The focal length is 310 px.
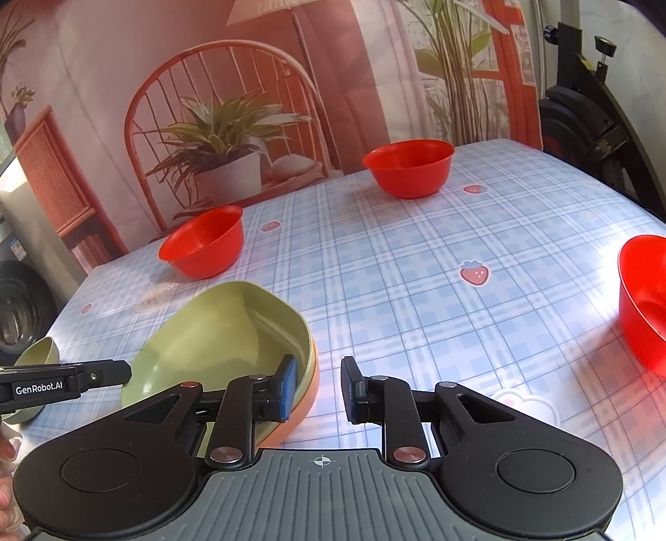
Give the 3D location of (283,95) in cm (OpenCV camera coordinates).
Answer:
(-6.7, -36.7, 50.1)

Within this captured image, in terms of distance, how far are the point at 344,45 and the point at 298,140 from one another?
0.715 feet

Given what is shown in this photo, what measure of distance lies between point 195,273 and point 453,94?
587 millimetres

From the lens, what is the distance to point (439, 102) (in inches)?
20.25

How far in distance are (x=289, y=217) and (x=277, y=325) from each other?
263mm

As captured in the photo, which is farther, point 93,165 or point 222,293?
point 93,165

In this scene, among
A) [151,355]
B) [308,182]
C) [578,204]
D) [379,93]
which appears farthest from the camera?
[308,182]

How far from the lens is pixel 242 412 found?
73 millimetres

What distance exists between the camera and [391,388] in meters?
0.088

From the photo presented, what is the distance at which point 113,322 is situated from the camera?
365 mm

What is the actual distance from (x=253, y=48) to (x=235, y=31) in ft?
0.169

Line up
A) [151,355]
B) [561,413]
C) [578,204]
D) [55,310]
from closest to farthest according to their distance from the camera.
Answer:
1. [561,413]
2. [151,355]
3. [578,204]
4. [55,310]

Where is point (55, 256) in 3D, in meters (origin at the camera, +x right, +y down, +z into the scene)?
(-1.212, -0.158, 1.036)

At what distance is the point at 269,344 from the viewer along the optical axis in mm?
195

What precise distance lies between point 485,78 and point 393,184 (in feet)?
1.414

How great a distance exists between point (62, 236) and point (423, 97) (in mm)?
933

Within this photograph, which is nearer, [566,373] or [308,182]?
[566,373]

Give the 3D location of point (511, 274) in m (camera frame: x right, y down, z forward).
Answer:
(0.160, -0.014, 0.223)

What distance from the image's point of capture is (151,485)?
4.3 centimetres

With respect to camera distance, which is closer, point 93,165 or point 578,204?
point 578,204

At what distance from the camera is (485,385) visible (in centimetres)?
16.6

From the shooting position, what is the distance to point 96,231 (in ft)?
2.036

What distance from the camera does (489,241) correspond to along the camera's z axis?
261 millimetres
